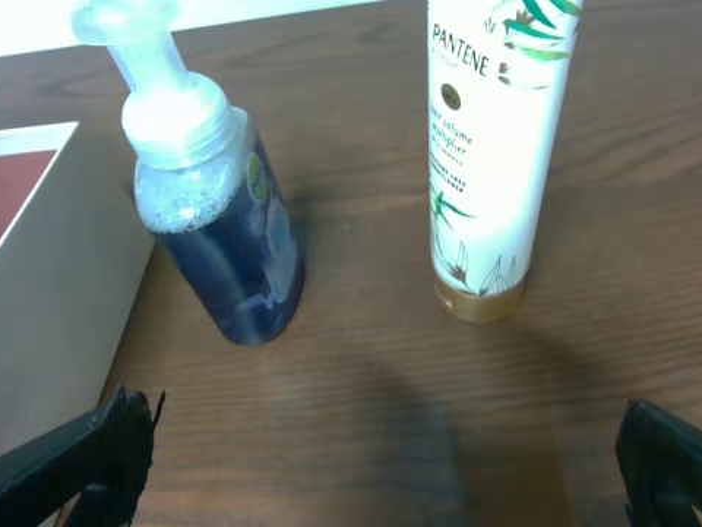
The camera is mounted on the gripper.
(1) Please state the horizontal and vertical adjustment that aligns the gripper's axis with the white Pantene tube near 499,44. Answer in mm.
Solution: 34 to the right; 71 up
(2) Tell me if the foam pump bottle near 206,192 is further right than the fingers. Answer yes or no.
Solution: No.
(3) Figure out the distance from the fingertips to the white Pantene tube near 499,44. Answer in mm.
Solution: 113
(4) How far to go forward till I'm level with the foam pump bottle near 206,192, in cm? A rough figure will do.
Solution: 11
